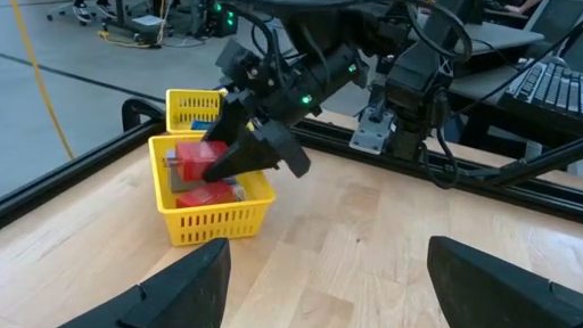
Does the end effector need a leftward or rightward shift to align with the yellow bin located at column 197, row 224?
Left.
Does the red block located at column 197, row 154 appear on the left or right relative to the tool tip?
Left.
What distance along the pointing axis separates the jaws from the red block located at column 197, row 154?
28.4 cm.
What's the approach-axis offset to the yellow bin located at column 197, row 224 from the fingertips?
22.7 cm.
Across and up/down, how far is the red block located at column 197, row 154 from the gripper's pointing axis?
11.3 cm to the left and 4.8 cm down.
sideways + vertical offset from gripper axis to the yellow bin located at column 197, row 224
10.4 cm to the left and 10.4 cm down.
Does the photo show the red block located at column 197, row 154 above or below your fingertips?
Above.
